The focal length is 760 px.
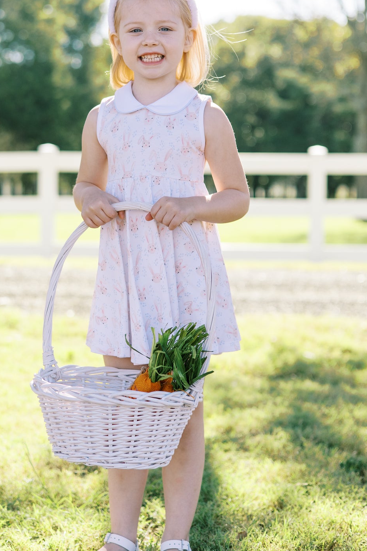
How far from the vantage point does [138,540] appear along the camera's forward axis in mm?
2418

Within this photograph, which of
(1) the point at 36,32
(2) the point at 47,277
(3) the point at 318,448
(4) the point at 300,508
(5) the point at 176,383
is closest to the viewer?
(5) the point at 176,383

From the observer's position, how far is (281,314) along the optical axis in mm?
5873

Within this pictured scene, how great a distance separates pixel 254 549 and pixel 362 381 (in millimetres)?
1985

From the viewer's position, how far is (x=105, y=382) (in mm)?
2375

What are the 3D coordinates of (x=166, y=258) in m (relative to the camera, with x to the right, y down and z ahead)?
(-0.05, -0.05, 2.23)

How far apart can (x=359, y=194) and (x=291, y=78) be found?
19.2 m

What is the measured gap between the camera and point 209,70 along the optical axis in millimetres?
2551

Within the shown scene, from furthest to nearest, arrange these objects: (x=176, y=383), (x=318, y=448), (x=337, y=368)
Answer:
1. (x=337, y=368)
2. (x=318, y=448)
3. (x=176, y=383)

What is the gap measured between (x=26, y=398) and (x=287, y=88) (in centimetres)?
3762

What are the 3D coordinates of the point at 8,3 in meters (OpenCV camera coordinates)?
(-8.41, -13.06, 35.58)

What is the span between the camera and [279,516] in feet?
8.26

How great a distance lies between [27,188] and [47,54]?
7693 mm

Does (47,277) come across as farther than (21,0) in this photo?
No

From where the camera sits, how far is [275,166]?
29.1 ft

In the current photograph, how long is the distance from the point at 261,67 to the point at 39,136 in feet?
40.0

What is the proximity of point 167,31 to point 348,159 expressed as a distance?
279 inches

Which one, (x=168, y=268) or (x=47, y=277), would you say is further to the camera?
(x=47, y=277)

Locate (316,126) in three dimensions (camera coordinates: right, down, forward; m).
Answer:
(6.63, -7.44, 37.87)

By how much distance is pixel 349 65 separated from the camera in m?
22.1

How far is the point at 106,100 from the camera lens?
7.79 ft

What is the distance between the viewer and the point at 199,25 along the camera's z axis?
2.40m

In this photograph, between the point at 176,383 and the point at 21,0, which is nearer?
the point at 176,383
